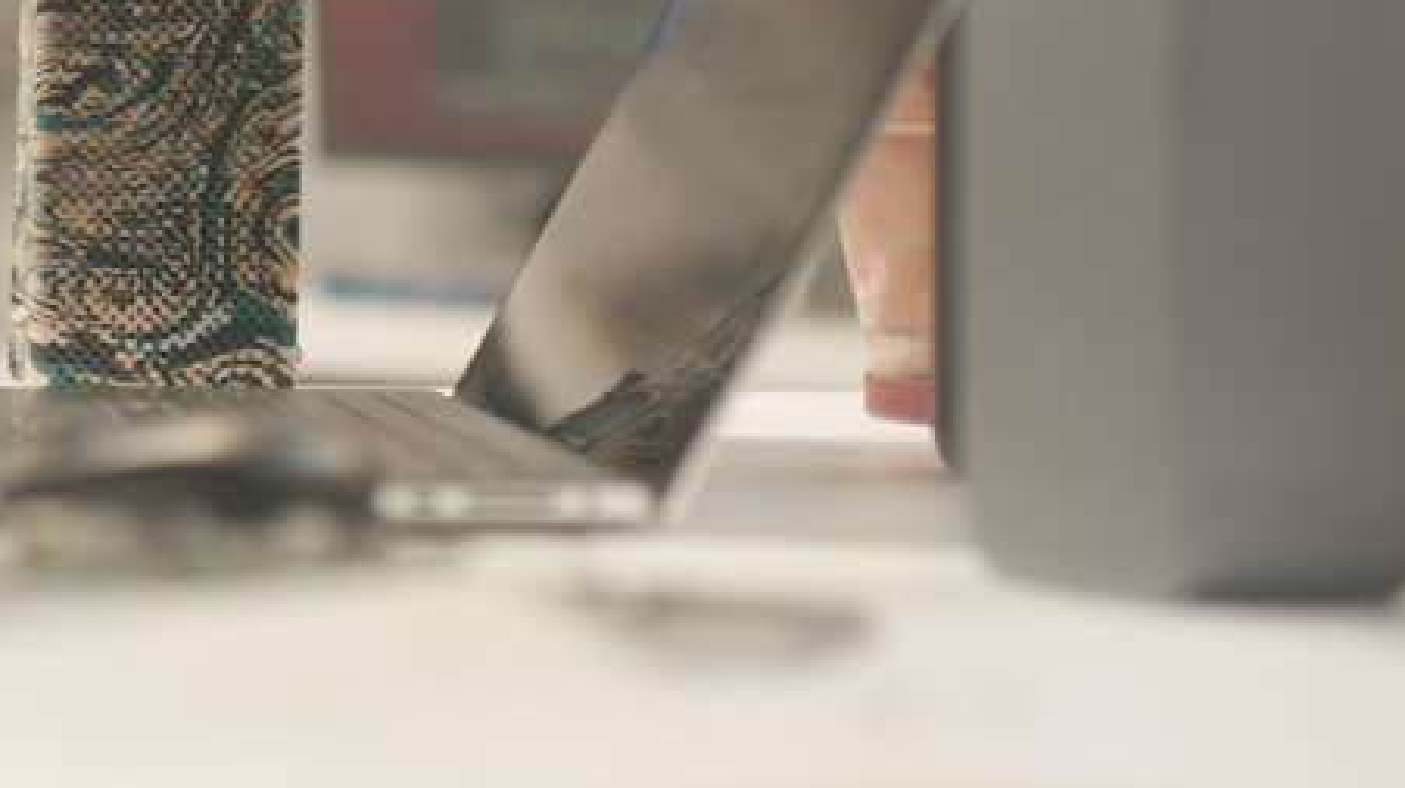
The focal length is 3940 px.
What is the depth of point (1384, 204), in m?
0.818
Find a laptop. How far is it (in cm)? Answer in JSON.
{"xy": [593, 266], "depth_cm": 103.1}
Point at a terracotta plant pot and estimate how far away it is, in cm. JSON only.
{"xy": [898, 253], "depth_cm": 115.3}
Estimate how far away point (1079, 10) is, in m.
0.827
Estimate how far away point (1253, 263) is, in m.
0.813
